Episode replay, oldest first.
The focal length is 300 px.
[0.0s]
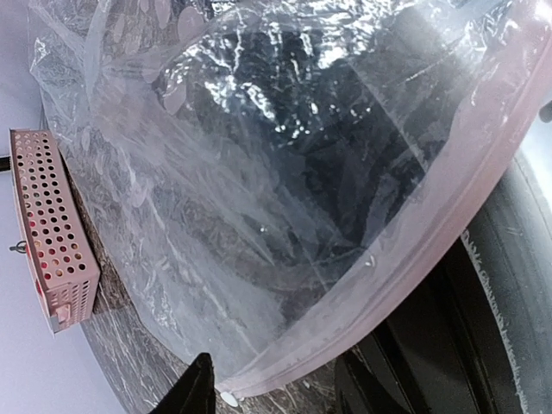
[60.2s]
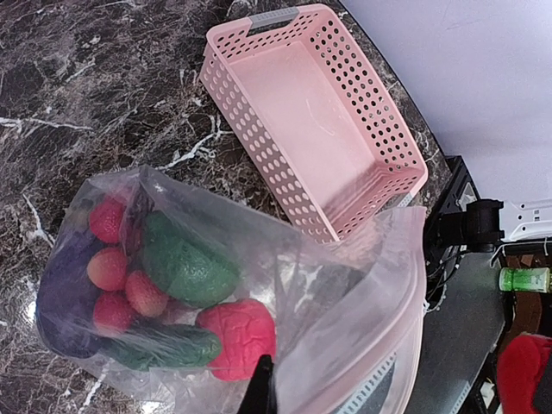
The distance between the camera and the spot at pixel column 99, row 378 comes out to 252 mm.
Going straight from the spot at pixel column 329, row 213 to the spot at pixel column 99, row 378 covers 356 mm.
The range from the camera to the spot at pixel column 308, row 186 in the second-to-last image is 116 mm.
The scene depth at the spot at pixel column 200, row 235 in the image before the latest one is 168 mm.
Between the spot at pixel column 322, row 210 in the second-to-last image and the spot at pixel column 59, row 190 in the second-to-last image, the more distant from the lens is the spot at pixel column 59, row 190 in the second-to-last image.
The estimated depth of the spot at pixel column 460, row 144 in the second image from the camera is 583 mm.
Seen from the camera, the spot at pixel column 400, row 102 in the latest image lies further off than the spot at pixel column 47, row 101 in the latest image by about 256 mm.
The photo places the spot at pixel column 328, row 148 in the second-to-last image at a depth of 107 mm.
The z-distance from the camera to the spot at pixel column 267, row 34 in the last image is 345 mm.
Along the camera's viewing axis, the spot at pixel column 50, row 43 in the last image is 262 mm out.
